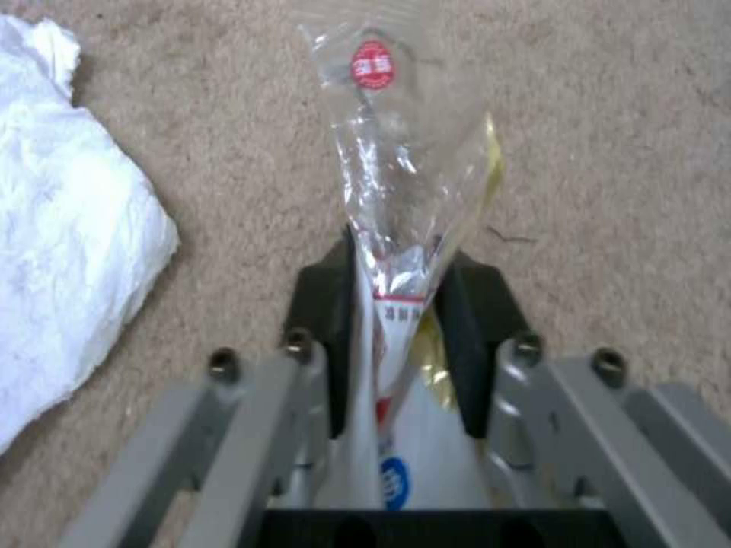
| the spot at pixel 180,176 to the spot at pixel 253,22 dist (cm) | 7.6 |
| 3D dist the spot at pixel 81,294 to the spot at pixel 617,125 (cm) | 21.2 |
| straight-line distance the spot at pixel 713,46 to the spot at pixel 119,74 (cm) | 28.2 |
